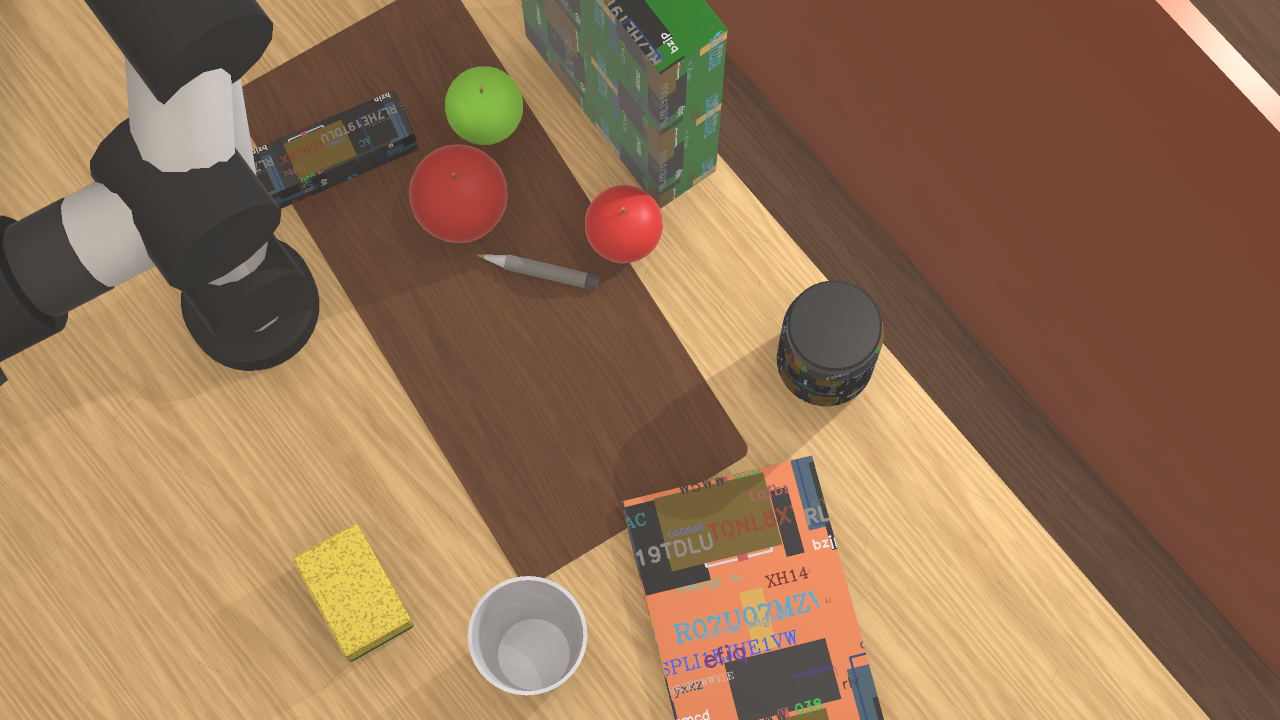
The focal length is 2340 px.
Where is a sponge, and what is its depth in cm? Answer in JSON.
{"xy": [352, 592], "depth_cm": 181.4}
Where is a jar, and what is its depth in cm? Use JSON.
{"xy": [829, 343], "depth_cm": 179.2}
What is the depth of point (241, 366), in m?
1.881
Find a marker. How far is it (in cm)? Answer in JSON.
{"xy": [544, 270], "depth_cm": 190.4}
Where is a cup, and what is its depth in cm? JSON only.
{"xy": [527, 635], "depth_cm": 183.5}
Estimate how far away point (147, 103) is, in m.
1.397
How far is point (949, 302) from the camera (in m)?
2.767
